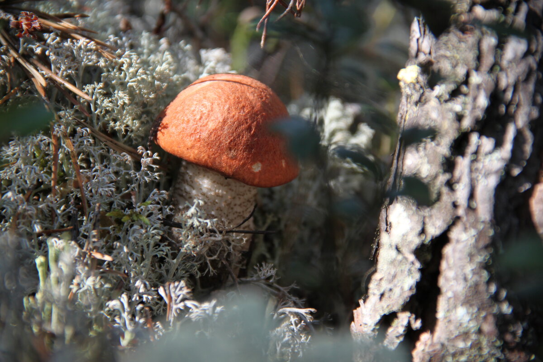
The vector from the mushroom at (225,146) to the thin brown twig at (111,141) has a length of 1.8 in.
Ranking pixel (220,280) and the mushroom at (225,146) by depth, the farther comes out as pixel (220,280).
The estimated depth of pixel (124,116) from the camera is 7.0 in.
